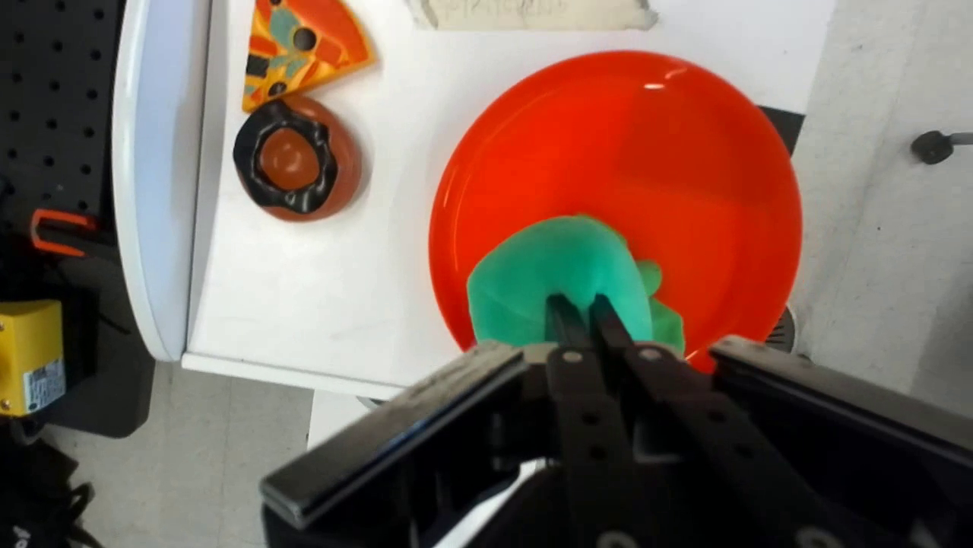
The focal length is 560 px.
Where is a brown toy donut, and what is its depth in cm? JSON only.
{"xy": [295, 151], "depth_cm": 26.0}
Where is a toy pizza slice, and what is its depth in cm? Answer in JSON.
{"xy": [309, 43], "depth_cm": 25.7}
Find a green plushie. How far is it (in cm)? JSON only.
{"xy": [565, 257], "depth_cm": 16.7}
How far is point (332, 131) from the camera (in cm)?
26.0
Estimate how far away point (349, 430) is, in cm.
10.1
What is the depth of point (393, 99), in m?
0.279
